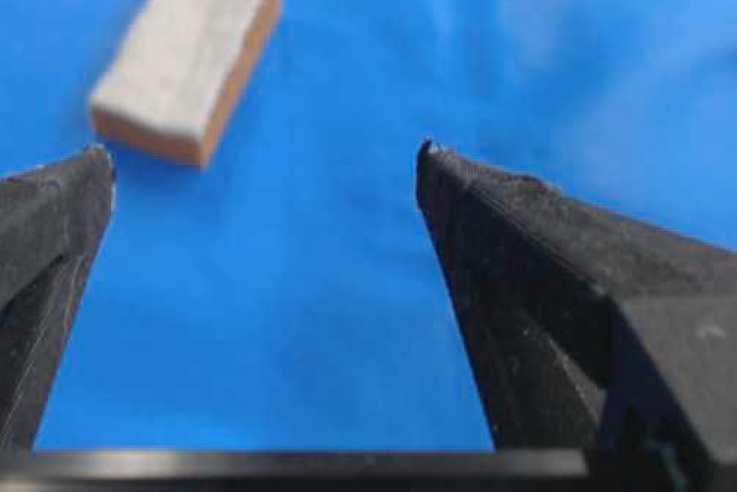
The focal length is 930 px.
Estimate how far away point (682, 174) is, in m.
0.438
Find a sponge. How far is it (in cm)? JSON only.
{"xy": [190, 54], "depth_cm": 44.0}
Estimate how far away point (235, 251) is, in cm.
41.1
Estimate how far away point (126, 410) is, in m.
0.369
